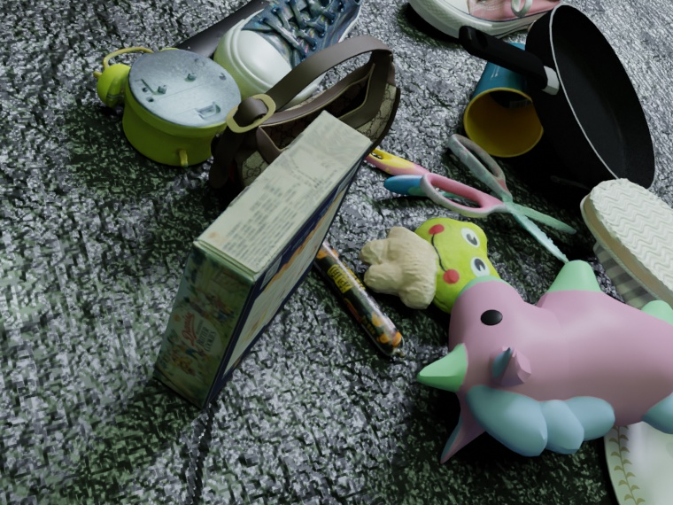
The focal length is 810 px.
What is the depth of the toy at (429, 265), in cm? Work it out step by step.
Edges: (363, 277), (500, 277)
True size across the view ≈ 10.8 cm
Size in pixels = 500 - 363 = 137 px
Depth = focal length · true size / size in pixels = 810 · 10.8 / 137 = 63.9 cm
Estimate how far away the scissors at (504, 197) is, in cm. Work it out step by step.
Edges: (447, 143), (575, 232)
True size across the view ≈ 14.1 cm
Size in pixels = √((575 - 447)² + (232 - 143)²) = 156 px
Depth = focal length · true size / size in pixels = 810 · 14.1 / 156 = 73.2 cm
